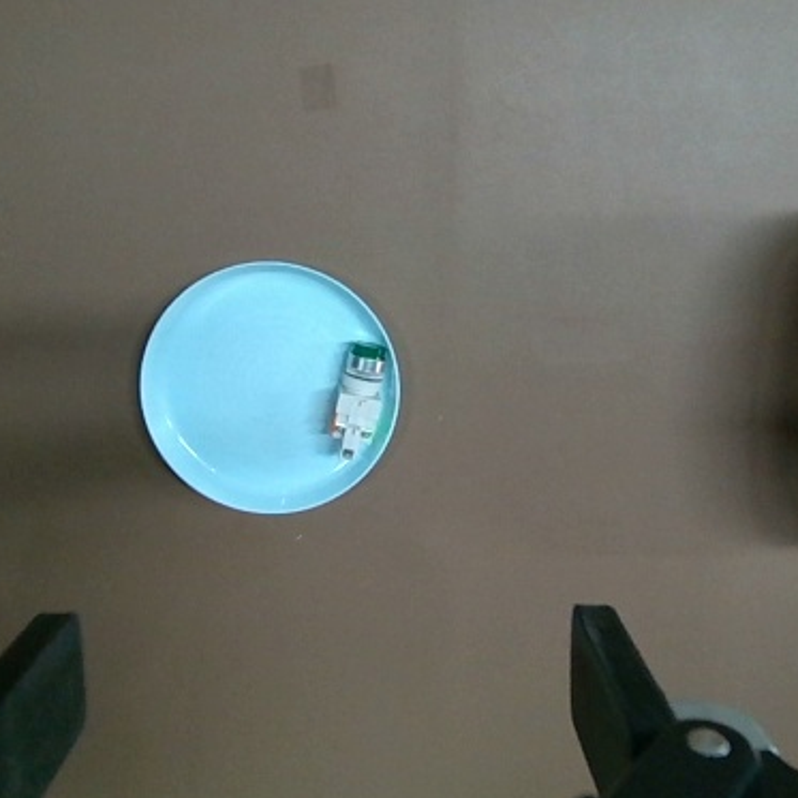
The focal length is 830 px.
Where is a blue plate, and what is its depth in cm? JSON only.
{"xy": [244, 349], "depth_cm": 59.9}
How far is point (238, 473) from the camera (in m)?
0.611
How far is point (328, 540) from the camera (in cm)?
62.5
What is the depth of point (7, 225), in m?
0.584
